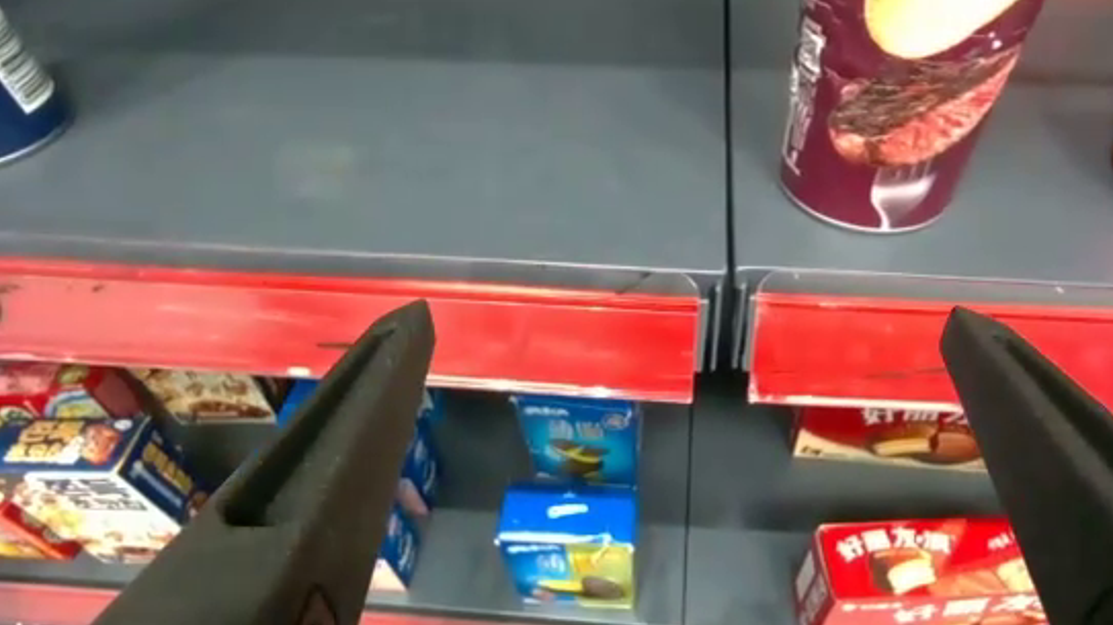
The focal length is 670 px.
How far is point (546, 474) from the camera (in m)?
0.539
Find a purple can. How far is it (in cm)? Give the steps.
Pixel: (909, 39)
Edges: (792, 83), (991, 108)
Size in pixels = sqrt((991 - 792)**2 + (108 - 83)**2) = 201 px
Actual size ~ 6.3 cm
Depth = focal length * actual size / size in pixels = 670 * 6.3 / 201 = 21.0 cm
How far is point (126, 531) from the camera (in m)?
0.524
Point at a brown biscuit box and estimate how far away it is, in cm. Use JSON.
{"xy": [904, 582], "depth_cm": 42.5}
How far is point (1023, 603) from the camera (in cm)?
43.0
